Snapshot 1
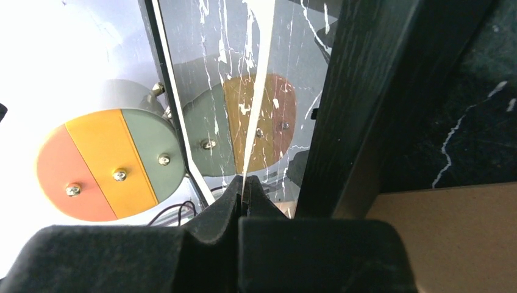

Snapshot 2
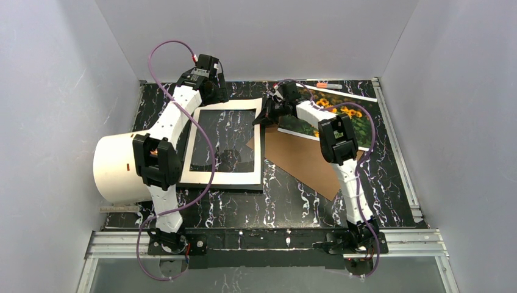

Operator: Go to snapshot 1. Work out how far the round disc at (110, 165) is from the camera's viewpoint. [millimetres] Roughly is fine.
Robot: Along the camera's viewing axis, the round disc at (110, 165) is 449 millimeters out.
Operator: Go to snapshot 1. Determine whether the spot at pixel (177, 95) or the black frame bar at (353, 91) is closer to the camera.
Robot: Looking at the spot at pixel (177, 95) and the black frame bar at (353, 91), what sits nearer the lens is the black frame bar at (353, 91).
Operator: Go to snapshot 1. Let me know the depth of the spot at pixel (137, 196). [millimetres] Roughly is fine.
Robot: From the lens, the spot at pixel (137, 196) is about 507 millimeters away.
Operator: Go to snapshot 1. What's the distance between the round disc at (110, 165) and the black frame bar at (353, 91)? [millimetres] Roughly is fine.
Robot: A string stretched from the round disc at (110, 165) to the black frame bar at (353, 91) would measure 471 millimeters.
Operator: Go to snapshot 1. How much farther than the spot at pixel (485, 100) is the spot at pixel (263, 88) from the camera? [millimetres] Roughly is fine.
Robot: The extra depth of the spot at pixel (263, 88) over the spot at pixel (485, 100) is 104 millimeters.
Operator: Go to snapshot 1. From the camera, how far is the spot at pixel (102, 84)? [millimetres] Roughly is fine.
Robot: Judging by eye, the spot at pixel (102, 84) is 507 millimeters from the camera.
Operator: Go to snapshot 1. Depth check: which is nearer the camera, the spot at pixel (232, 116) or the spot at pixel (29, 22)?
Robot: Of the spot at pixel (29, 22) and the spot at pixel (232, 116), the one nearer the lens is the spot at pixel (232, 116).
